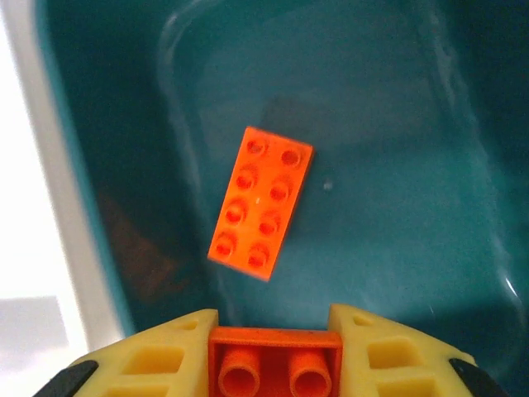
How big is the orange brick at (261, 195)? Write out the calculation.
True span ≈ 6.3 cm
Endpoints: (237, 269), (281, 136)
Apparent span = √((281 - 237)² + (269 - 136)²) = 140 px
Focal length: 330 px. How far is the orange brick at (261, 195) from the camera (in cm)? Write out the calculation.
Depth = focal length · true span / apparent span = 330 · 6.3 / 140 = 14.8 cm
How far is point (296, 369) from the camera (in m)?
0.069
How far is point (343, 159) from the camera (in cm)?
15.6
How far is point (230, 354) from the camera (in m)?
0.071
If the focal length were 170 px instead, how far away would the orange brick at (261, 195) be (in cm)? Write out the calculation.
Depth = focal length · true span / apparent span = 170 · 6.3 / 140 = 7.7 cm
